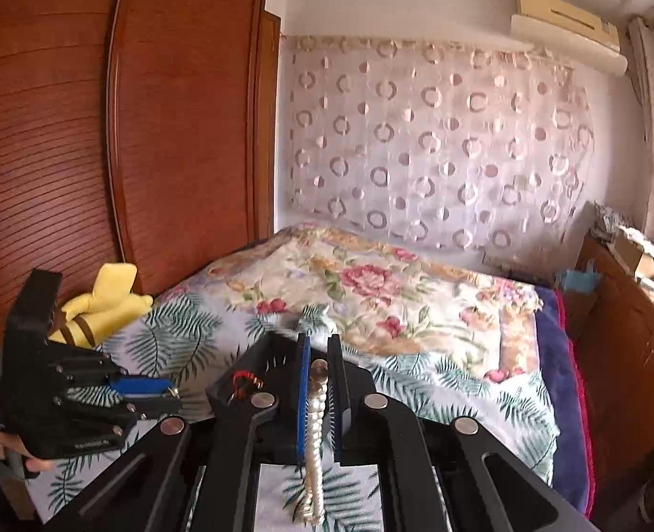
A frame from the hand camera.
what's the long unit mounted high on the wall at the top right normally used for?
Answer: it's an air conditioner, used to cool a room.
please estimate depth for the floral bedspread at 396,284
Answer in millimetres.
Answer: approximately 1183 mm
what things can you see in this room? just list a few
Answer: bed, bedspreads, wardrobe, curtain, air conditioner, yellow soft item, boxes, gripper
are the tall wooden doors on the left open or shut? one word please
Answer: shut
How far are the spot at pixel 214,196 and the floral bedspread at 396,284 from each other (millimetres)?
Answer: approximately 862 mm
